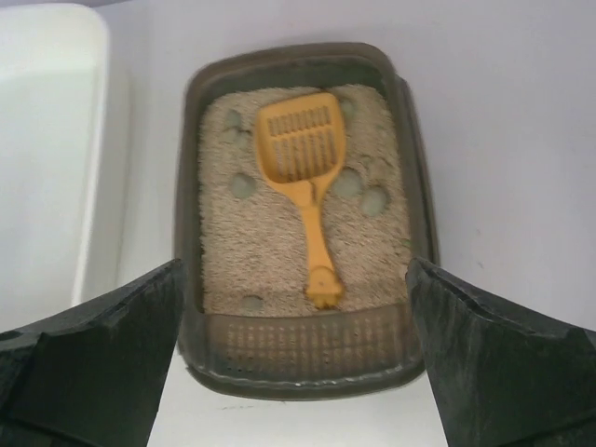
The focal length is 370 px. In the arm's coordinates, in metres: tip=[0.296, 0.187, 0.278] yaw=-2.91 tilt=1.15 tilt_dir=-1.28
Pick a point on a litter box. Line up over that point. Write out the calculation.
Litter box: pixel (340, 354)
Spot straight below the gripper: (328, 295)
Error right in the picture ~ 0.012 m
Error up in the picture ~ -0.055 m
Picture right, in the arm's axes = (cos(yaw), sin(yaw)) = (cos(-2.91), sin(-2.91)) = (-0.973, -0.230)
Picture up, in the arm's axes = (-sin(yaw), cos(yaw)) = (0.230, -0.973)
Move = error right * picture right + error up * picture up = 0.012 * (-0.973, -0.230) + (-0.055) * (0.230, -0.973) = (-0.024, 0.051) m
New position = tip + move = (0.296, 0.187) + (-0.024, 0.051) = (0.272, 0.238) m
Length of the move = sqrt((-0.024)**2 + 0.051**2) = 0.056 m
Lined up before the move (within 0.02 m)? 0.056 >= 0.02, so no
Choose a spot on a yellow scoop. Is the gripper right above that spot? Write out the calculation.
Yellow scoop: pixel (299, 130)
Spot straight below the gripper: (328, 295)
Error right in the picture ~ -0.032 m
Error up in the picture ~ 0.197 m
Picture right, in the arm's axes = (cos(yaw), sin(yaw)) = (cos(-2.91), sin(-2.91)) = (-0.973, -0.230)
Picture up, in the arm's axes = (-sin(yaw), cos(yaw)) = (0.230, -0.973)
Move = error right * picture right + error up * picture up = -0.032 * (-0.973, -0.230) + 0.197 * (0.230, -0.973) = (0.076, -0.184) m
New position = tip + move = (0.296, 0.187) + (0.076, -0.184) = (0.372, 0.003) m
Length of the move = sqrt(0.076**2 + (-0.184)**2) = 0.199 m
Lined up (within 0.02 m)? 0.199 >= 0.02, so no
